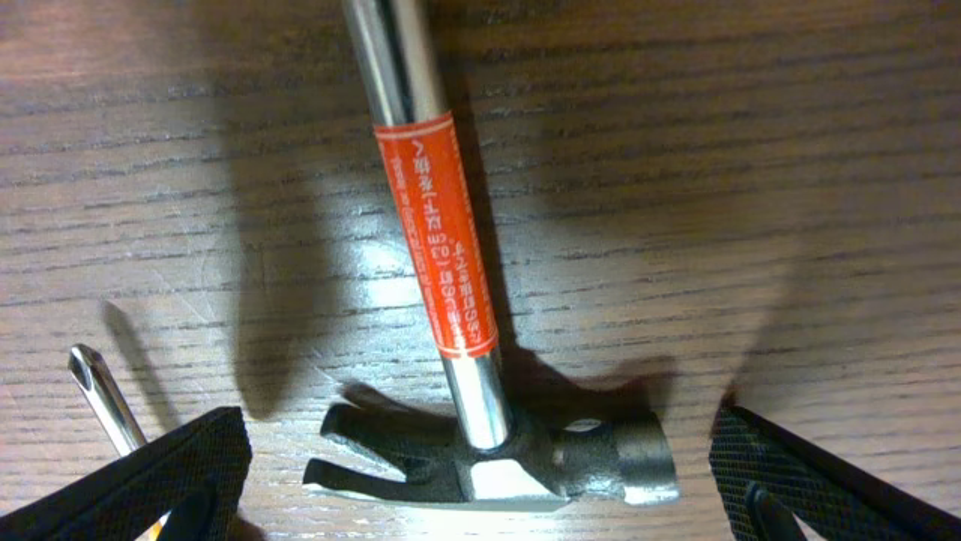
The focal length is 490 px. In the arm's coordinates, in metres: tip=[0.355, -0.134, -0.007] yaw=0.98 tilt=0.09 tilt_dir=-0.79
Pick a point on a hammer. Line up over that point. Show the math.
Hammer: pixel (505, 465)
Going straight down, the gripper lands at: (475, 447)
Offset right in the picture ≈ 0.006 m
Offset up in the picture ≈ 0.008 m (as if seen from straight overhead; perspective puts the point's pixel below the landing spot)
Picture right, in the arm's axes = (cos(yaw), sin(yaw)) = (cos(0.98), sin(0.98)) = (0.557, 0.830)
Picture up, in the arm's axes = (-sin(yaw), cos(yaw)) = (-0.830, 0.557)
Move = offset right * picture right + offset up * picture up = 0.006 * (0.557, 0.830) + 0.008 * (-0.830, 0.557) = (-0.003, 0.009) m
New position = tip + move = (0.355, -0.134) + (-0.003, 0.009) = (0.352, -0.125) m
Length of the move = sqrt((-0.003)^2 + 0.009^2) = 0.009 m
Lined up before moving (within 0.02 m)? 0.009 < 0.02, so yes
